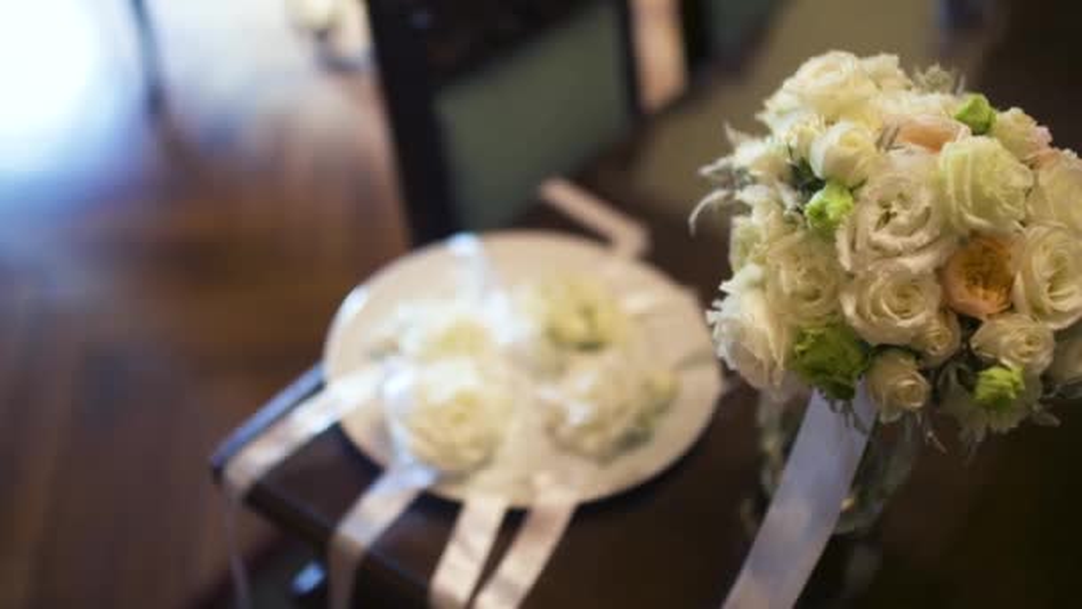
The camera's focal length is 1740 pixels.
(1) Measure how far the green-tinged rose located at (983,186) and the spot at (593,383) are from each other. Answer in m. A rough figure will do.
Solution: 0.4 meters
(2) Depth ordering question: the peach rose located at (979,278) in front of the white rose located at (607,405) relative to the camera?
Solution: yes
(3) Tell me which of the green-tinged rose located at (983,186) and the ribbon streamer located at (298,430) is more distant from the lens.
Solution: the ribbon streamer
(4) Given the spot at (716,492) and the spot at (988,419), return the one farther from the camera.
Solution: the spot at (716,492)
